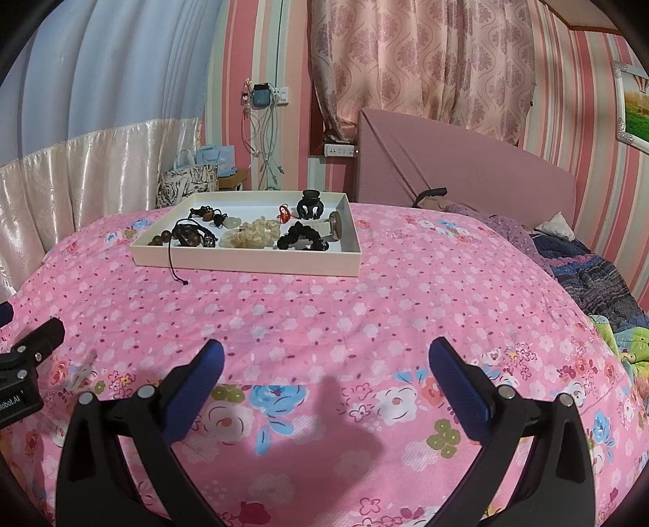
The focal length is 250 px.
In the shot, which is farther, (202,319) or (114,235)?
(114,235)

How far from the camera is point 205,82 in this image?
0.891 m

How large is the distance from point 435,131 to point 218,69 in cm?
115.3

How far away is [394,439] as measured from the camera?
13.9cm

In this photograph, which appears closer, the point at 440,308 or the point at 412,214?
the point at 440,308

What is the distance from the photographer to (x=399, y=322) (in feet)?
0.800

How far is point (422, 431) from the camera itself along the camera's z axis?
142mm

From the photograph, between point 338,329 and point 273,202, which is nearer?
point 338,329

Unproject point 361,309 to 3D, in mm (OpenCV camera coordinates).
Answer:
(38, 46, 260)

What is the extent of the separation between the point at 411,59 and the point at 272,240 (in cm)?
123.6

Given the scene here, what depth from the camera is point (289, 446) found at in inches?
5.26

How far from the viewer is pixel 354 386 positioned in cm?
18.0

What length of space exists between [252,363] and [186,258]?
184mm

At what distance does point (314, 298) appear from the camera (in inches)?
10.73

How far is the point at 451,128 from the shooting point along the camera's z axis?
1073mm

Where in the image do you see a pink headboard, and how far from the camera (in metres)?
[466, 174], 1.156 metres

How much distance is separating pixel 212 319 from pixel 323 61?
1164mm

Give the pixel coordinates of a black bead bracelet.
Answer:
[302, 237]

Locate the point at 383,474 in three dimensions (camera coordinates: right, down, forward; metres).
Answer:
(0.037, 0.134, 0.116)
